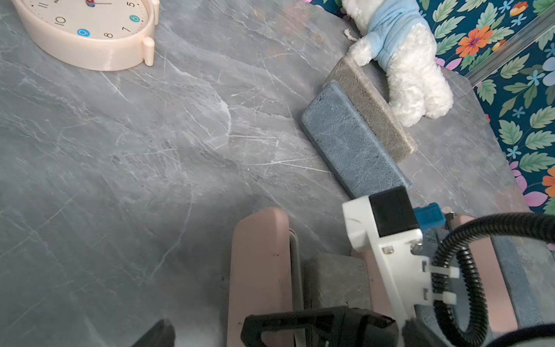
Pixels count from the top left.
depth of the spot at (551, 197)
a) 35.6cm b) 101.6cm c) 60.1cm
c) 60.1cm
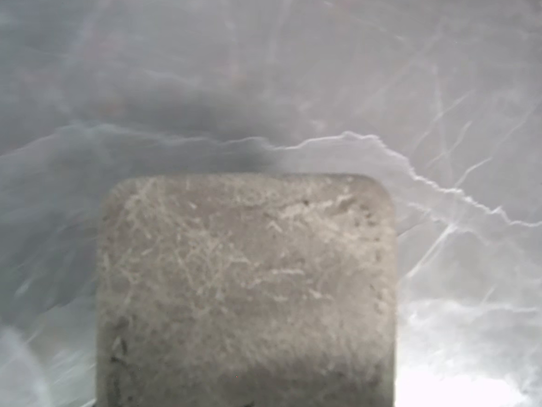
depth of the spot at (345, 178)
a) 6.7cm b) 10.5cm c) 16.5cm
a) 6.7cm
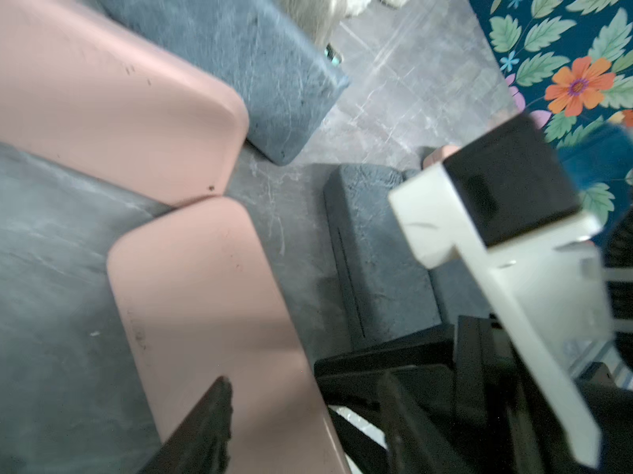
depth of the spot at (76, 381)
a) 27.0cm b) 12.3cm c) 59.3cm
b) 12.3cm
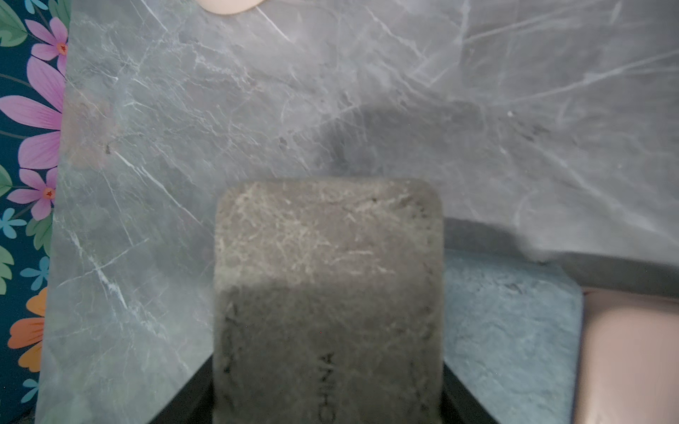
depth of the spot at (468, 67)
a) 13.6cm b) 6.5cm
a) 13.6cm
